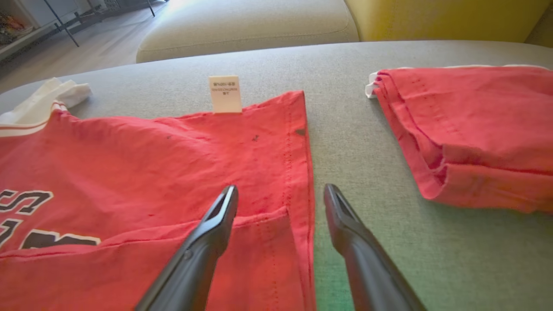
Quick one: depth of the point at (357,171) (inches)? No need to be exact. 6
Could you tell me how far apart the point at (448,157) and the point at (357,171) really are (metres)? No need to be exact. 0.05
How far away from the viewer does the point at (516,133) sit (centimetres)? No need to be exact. 11
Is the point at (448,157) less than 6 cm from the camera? No.
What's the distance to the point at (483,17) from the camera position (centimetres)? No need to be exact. 37
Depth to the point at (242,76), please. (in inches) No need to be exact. 10
